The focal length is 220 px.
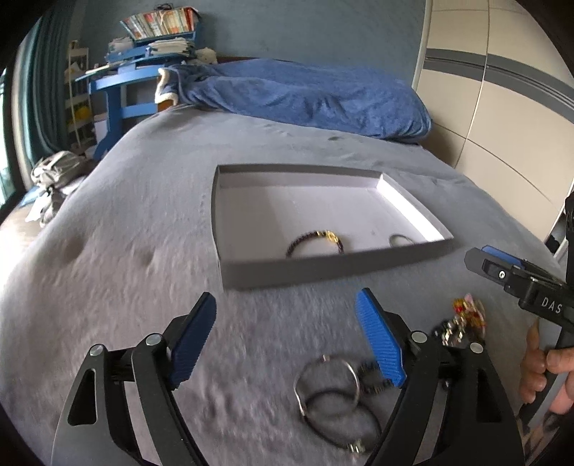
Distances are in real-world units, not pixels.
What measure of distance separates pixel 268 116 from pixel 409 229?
822 millimetres

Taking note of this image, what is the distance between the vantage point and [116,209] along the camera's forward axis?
23.0cm

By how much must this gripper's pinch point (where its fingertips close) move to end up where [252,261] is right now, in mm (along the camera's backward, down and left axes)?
(-28, -17, 25)

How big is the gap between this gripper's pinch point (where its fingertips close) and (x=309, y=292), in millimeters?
64

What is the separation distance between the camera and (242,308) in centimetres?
16.8

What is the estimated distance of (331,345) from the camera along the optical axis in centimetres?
15.2

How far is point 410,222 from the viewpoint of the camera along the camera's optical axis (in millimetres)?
316

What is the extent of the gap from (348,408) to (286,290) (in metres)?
0.112

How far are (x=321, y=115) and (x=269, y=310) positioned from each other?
0.968 m

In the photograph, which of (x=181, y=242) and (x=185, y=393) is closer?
(x=185, y=393)

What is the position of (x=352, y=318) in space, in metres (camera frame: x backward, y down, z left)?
(-0.173, 0.069, -0.055)

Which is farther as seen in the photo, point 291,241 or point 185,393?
point 291,241

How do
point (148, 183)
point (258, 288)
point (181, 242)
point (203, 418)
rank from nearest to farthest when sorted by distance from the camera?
1. point (203, 418)
2. point (258, 288)
3. point (181, 242)
4. point (148, 183)

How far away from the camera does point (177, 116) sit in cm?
62.4

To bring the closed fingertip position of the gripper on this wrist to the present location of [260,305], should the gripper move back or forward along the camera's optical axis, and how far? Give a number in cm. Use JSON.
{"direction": "forward", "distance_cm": 4.2}

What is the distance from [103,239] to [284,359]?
0.230 meters

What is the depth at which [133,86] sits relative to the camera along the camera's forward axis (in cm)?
118.1

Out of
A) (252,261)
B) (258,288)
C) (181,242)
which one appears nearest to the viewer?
(252,261)

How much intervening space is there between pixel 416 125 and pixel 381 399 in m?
1.152

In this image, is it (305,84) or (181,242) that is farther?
(305,84)

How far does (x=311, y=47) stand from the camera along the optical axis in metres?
1.249

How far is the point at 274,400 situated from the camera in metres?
0.114

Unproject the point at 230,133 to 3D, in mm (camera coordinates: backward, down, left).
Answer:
(-563, -291, 161)

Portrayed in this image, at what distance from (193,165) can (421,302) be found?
407 millimetres

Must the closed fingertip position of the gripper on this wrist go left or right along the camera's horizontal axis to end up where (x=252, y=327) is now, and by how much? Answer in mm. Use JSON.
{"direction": "left", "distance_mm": 26}

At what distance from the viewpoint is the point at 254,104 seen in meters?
0.854

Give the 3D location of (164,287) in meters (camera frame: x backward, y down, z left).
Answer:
(-0.169, 0.044, 0.108)
